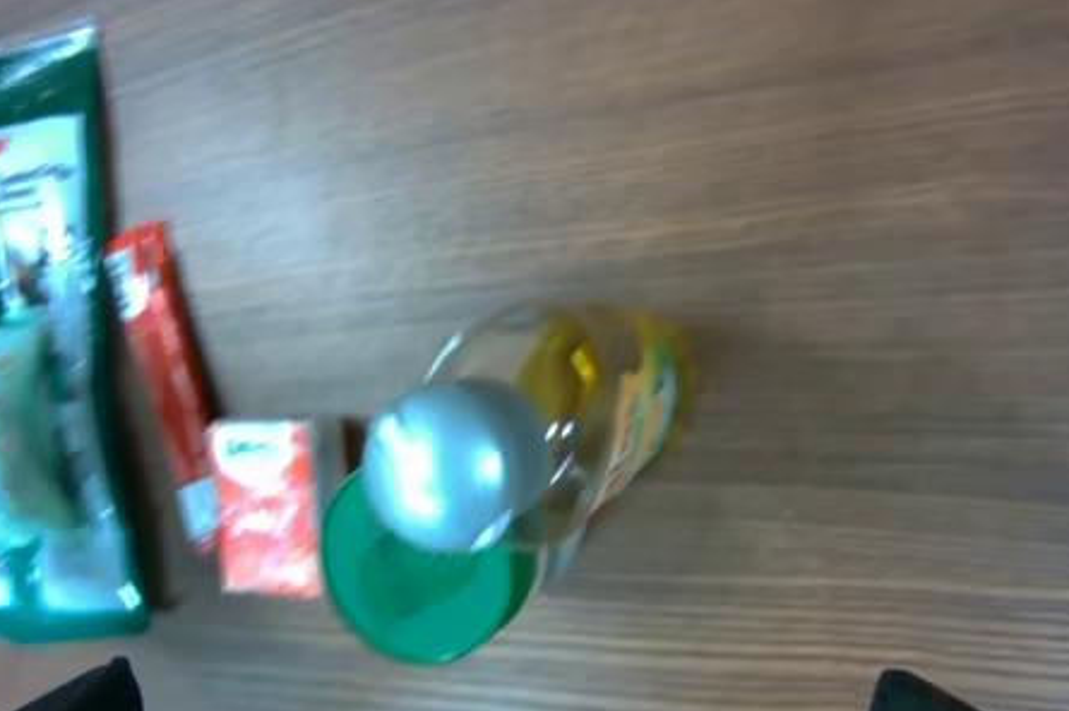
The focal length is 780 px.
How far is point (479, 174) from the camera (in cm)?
30.2
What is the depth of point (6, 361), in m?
0.35
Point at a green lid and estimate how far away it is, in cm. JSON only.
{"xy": [426, 601], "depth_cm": 23.6}
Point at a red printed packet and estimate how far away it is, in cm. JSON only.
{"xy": [138, 255], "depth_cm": 35.8}
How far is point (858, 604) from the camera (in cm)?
26.9
